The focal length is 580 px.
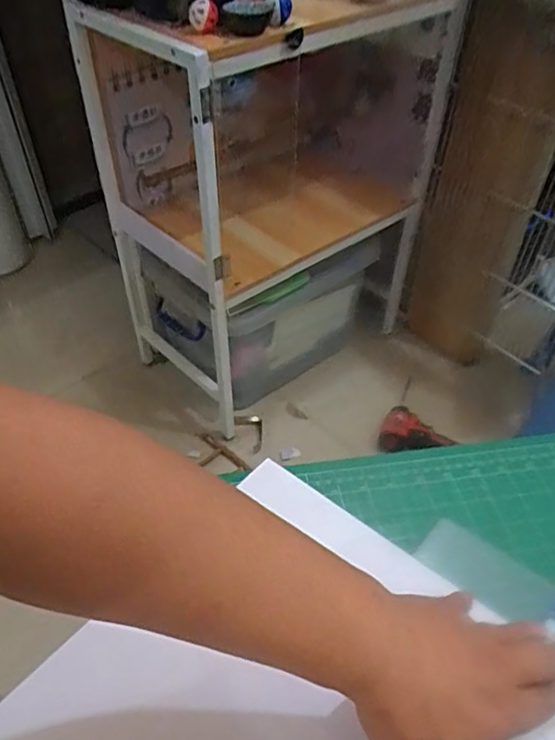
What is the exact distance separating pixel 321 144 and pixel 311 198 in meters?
0.124

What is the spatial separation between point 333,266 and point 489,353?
0.456 meters

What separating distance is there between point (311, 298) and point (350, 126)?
336 mm

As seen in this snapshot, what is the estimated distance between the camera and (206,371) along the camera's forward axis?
3.860 ft

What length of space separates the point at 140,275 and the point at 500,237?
715 mm

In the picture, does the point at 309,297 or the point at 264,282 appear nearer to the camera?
the point at 264,282

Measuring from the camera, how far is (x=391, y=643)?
0.926ft

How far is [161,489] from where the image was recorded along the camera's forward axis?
25.1 cm

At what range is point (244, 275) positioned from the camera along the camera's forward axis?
1.005 metres

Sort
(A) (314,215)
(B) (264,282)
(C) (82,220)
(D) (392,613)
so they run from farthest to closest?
(C) (82,220) > (A) (314,215) > (B) (264,282) > (D) (392,613)

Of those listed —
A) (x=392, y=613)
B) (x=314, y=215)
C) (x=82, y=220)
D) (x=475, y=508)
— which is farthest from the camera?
(x=82, y=220)

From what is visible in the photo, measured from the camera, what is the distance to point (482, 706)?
301 millimetres

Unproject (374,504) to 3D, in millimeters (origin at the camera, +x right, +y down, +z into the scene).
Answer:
(83, 117, 493)

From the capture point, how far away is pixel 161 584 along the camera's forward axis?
240mm

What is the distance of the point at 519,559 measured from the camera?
457 millimetres

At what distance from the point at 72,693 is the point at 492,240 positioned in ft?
3.534

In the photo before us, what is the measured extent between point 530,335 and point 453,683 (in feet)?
3.873

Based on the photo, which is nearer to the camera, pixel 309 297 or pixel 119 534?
pixel 119 534

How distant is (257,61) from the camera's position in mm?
783

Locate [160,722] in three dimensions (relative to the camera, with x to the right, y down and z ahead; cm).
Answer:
(-7.7, 23.1, 35.5)

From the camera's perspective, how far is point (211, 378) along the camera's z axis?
1170 millimetres

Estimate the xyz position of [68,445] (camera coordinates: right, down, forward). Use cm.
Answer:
(-8.7, 3.1, 23.3)
